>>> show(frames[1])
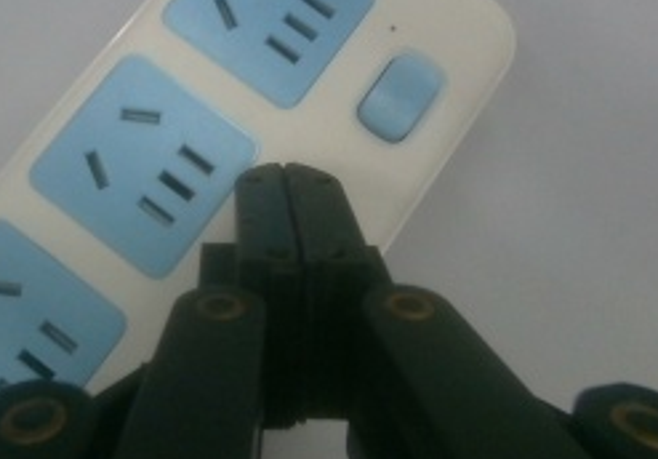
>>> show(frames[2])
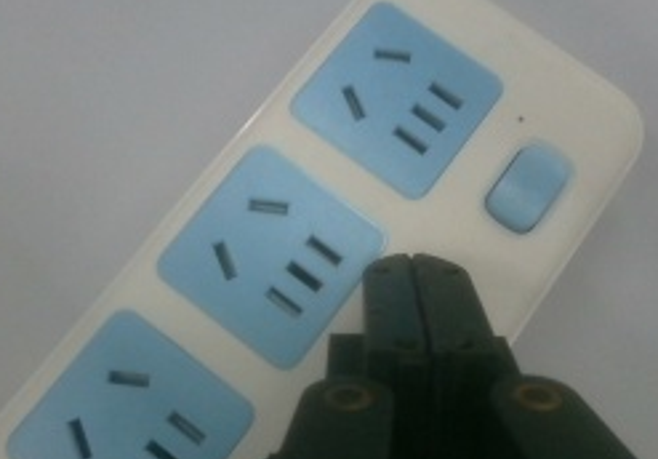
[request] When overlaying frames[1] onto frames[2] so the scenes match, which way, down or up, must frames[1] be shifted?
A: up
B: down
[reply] B
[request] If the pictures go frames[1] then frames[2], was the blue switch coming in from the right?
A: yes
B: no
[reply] B
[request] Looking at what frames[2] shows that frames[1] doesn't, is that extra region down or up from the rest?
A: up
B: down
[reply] A
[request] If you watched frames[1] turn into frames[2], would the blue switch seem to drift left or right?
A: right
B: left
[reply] A
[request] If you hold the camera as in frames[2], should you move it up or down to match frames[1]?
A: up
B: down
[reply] B
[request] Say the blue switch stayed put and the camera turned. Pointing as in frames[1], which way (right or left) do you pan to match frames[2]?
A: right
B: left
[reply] B
